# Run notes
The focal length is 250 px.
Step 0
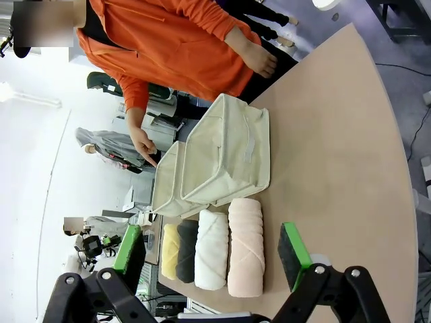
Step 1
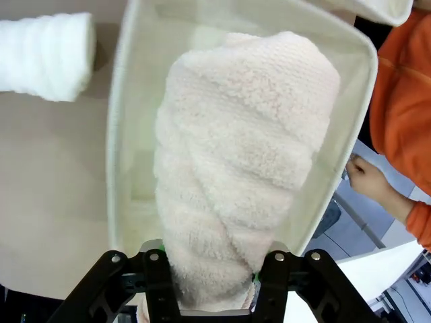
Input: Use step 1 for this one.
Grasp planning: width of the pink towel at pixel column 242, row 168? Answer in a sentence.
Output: That'd be about 60 mm.
